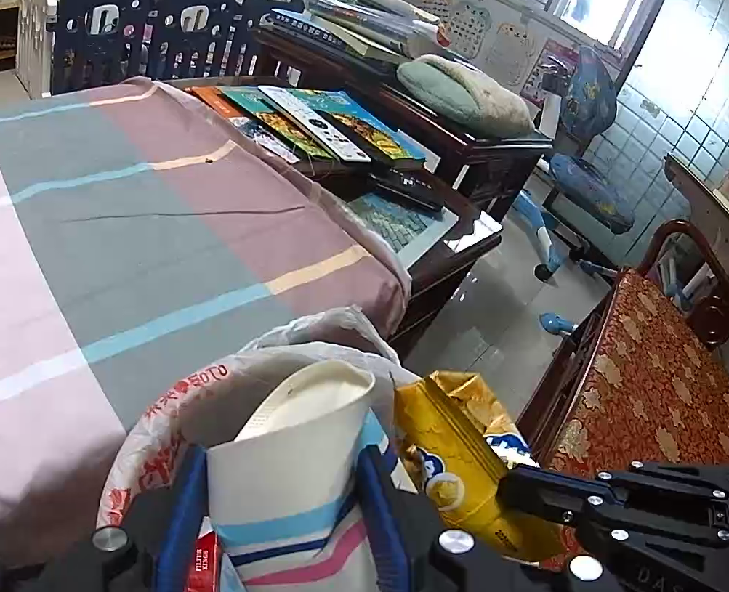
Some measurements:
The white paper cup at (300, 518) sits 3.9 inches from the camera.
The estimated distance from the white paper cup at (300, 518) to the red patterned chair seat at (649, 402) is 31.4 inches.
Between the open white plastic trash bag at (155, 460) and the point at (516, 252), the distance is 68.6 inches.
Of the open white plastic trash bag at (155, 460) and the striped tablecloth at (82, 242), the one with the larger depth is the striped tablecloth.
